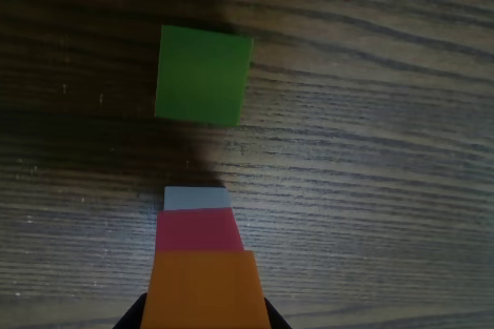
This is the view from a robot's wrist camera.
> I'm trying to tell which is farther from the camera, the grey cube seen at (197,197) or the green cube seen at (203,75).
Farther: the grey cube
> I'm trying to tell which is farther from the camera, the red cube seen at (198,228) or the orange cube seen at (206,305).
Farther: the red cube
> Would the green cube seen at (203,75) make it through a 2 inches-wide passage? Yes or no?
Yes.
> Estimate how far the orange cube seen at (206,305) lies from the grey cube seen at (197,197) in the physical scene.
roughly 6.4 centimeters
